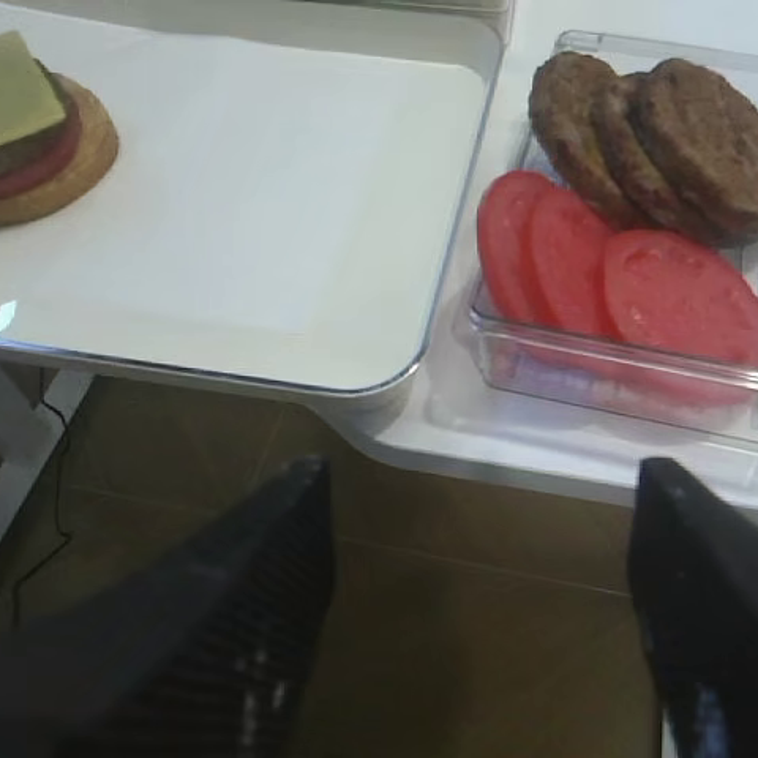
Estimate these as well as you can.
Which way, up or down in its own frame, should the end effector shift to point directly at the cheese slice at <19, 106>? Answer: up
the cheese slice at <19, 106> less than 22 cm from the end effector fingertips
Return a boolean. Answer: false
